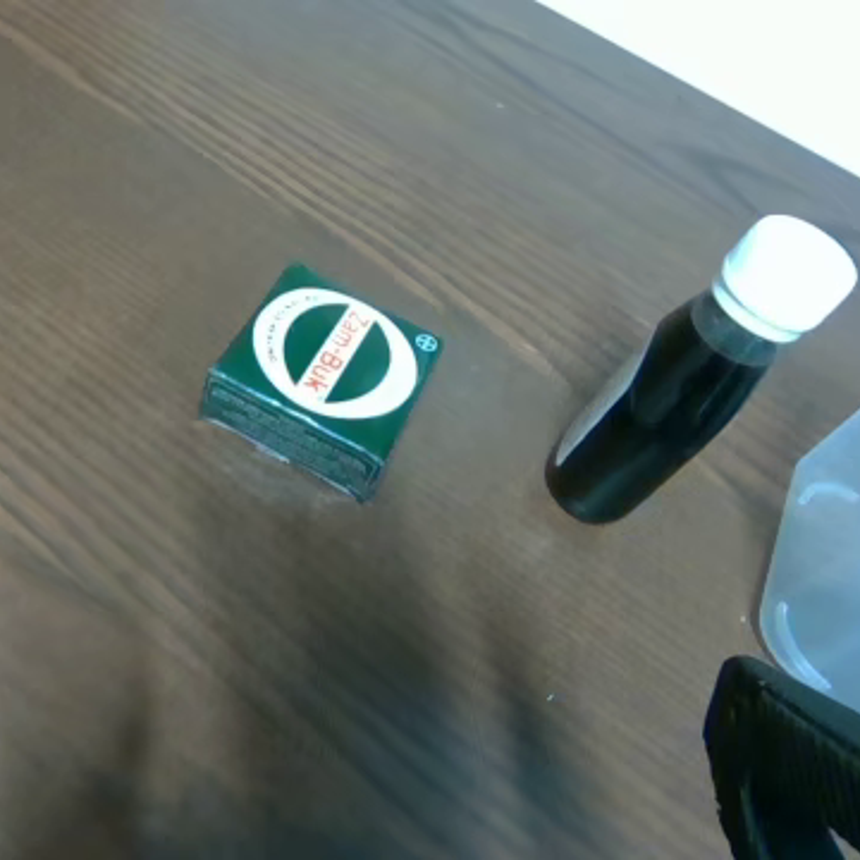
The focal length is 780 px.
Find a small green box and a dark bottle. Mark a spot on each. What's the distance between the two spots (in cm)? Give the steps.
Small green box: pixel (321, 371), depth ~ 25.1 cm
Dark bottle: pixel (670, 397), depth ~ 23.3 cm
Difference in the image plane ~ 10.6 cm
Depth difference = 25.1 - 23.3 = 1.8 cm
Distance = sqrt(difference in the image plane**2 + depth difference**2) = sqrt(10.6**2 + 1.8**2) = 10.8 cm
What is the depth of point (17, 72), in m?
0.345
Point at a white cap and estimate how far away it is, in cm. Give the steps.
Location: (787, 278)
Opposite edges: (738, 322), (826, 234)
Span in the image = sqrt((826 - 738)**2 + (322 - 234)**2) = 124 px
Actual span ~ 3.3 cm
Depth = focal length * actual span / span in the image = 780 * 3.3 / 124 = 20.8 cm
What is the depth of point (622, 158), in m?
0.446
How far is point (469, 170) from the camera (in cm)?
39.5
